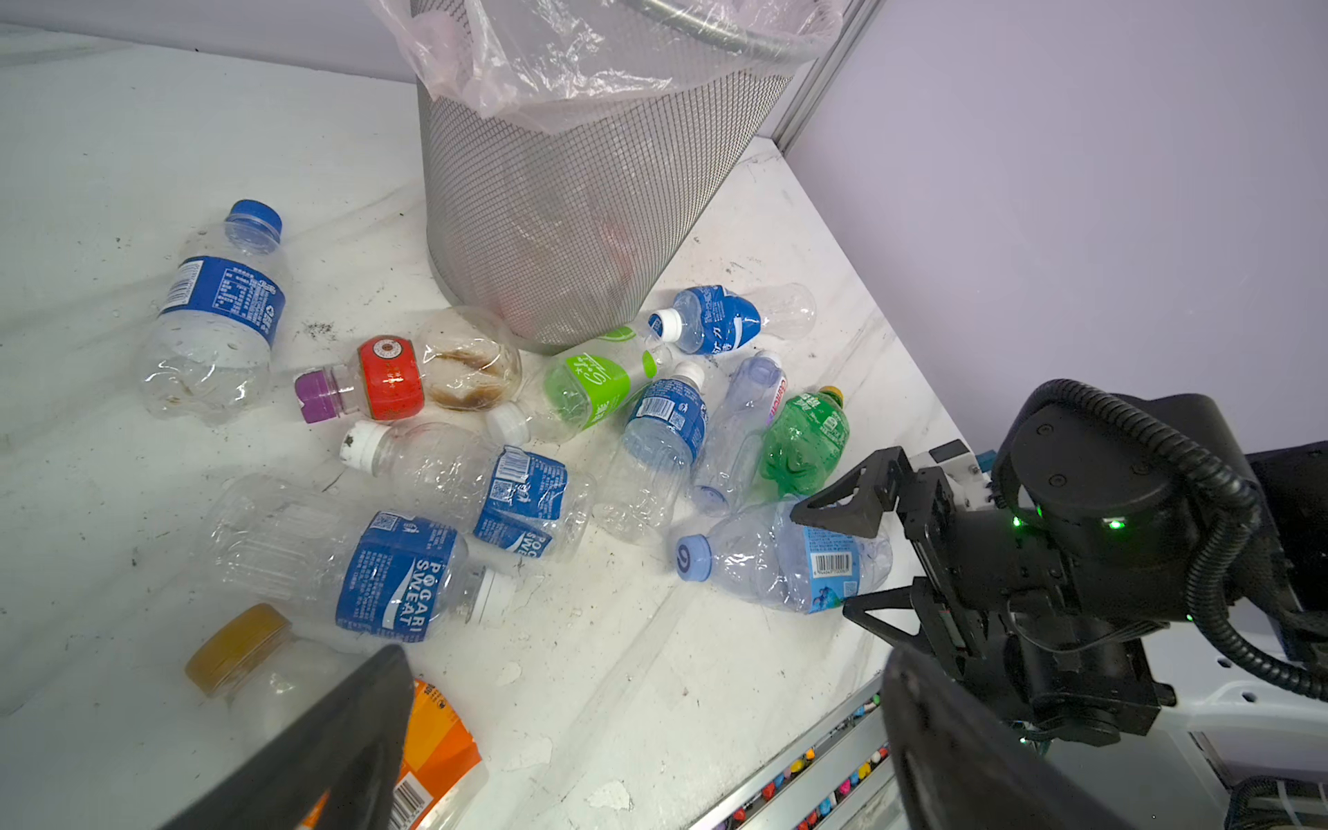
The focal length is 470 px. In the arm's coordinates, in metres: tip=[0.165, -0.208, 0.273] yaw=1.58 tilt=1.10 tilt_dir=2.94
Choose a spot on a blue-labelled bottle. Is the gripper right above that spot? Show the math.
Blue-labelled bottle: pixel (712, 321)
Spot straight below the gripper: (485, 723)
Gap right in the image ≈ 0.155 m
Gap up in the image ≈ 0.324 m
Image right, in the arm's axes = (cos(yaw), sin(yaw)) = (cos(1.58), sin(1.58)) = (-0.009, 1.000)
Image up, in the arm's axes = (-sin(yaw), cos(yaw)) = (-1.000, -0.009)
Move = gap right * image right + gap up * image up = 0.155 * (-0.009, 1.000) + 0.324 * (-1.000, -0.009) = (-0.325, 0.152) m
New position = tip + move = (0.165, -0.208) + (-0.325, 0.152) = (-0.160, -0.056) m
Length of the move = sqrt((-0.325)^2 + 0.152^2) = 0.359 m
Lined up (within 0.02 m)? 0.359 >= 0.02, so no
